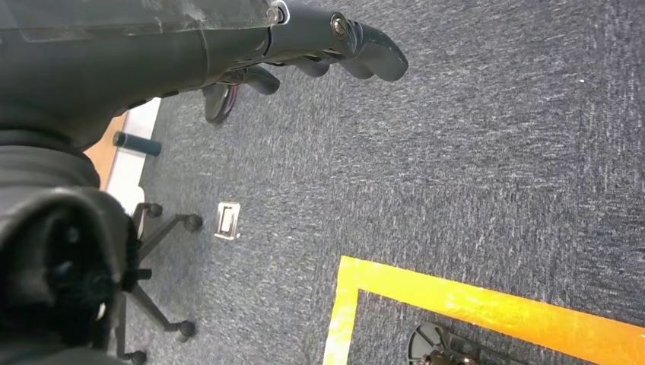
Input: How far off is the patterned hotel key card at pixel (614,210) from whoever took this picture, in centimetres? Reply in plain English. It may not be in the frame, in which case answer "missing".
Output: missing
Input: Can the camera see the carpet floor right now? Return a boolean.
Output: true
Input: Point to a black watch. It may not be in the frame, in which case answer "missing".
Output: missing
